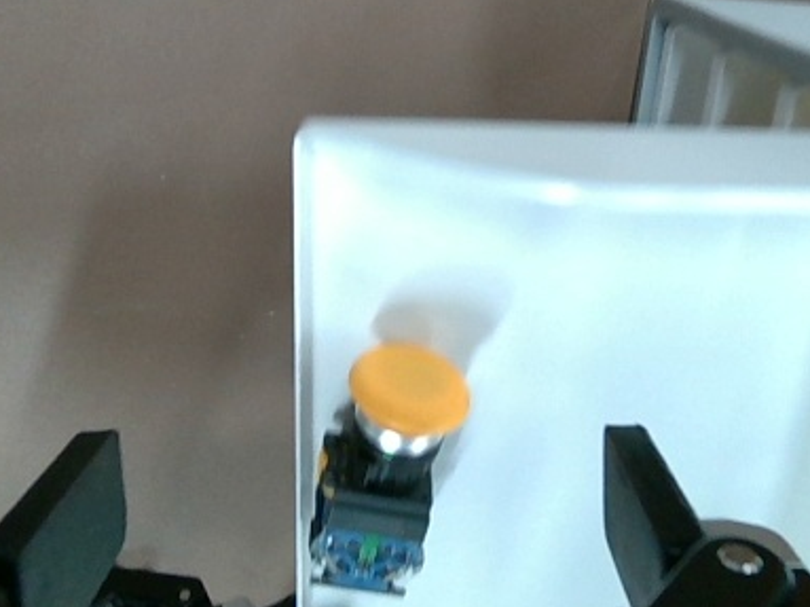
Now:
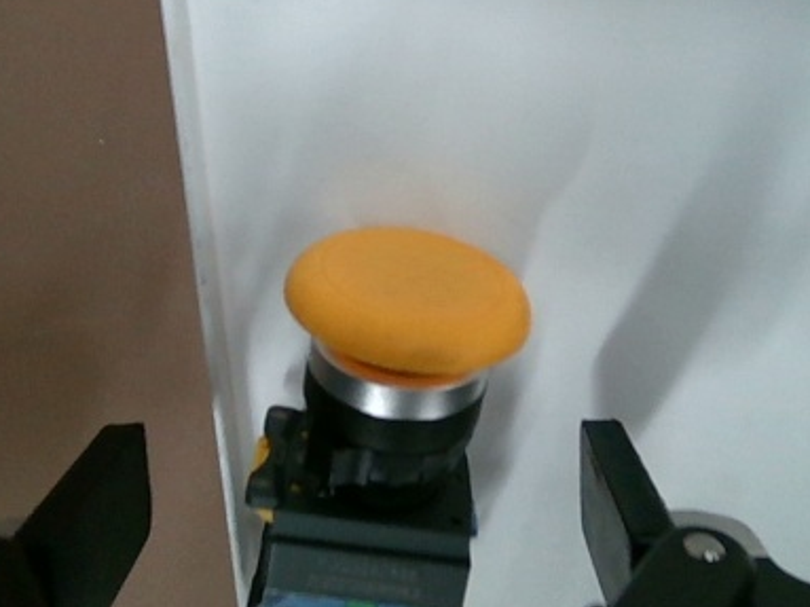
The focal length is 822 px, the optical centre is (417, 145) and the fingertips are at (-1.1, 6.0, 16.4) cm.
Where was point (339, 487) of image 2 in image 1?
[369, 482]
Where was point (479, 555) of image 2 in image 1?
[433, 512]
